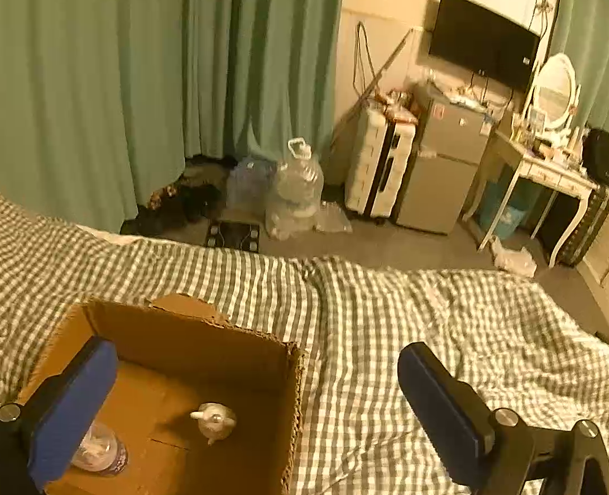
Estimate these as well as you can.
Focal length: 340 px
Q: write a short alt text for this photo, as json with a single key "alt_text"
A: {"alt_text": "a gripper over a checkered bedspread with an open cardboard box, in a room with green curtains"}
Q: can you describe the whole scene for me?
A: it's a bedroom seen from over a bed with a checkered cover, where an open cardboard box holds a clear plastic item and a small white object. beyond the bed there are green curtains, a big clear plastic jug, a white suitcase, a small fridge and a dressing table with a mirror. a dark screen is up on the wall, and two blue-padded gripper fingers show at the bottom.
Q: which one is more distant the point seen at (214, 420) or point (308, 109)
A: point (308, 109)
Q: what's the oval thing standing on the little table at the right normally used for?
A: looking at your reflection
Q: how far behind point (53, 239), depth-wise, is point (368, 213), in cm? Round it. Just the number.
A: 141
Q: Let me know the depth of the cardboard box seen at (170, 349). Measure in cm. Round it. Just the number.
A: 39
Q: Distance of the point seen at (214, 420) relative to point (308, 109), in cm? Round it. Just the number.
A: 193
